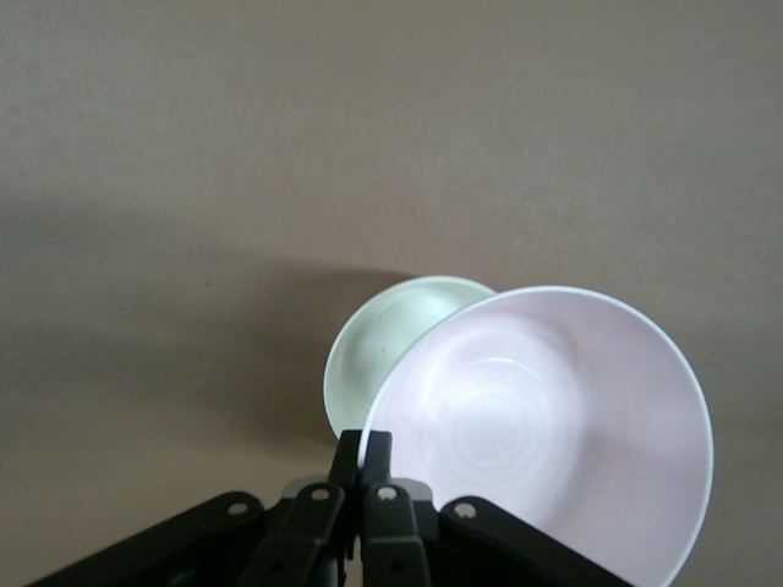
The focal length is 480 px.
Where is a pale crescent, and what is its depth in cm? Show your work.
Pixel: (381, 349)
Opposite edges: (324, 404), (450, 276)
Size in pixels = √((450 - 324)² + (404 - 276)²) = 180 px
Real size ≈ 10.3 cm
Depth = focal length × real size / size in pixels = 480 × 10.3 / 180 = 27.5 cm
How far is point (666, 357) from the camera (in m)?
0.16
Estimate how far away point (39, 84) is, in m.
0.24
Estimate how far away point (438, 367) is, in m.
0.18
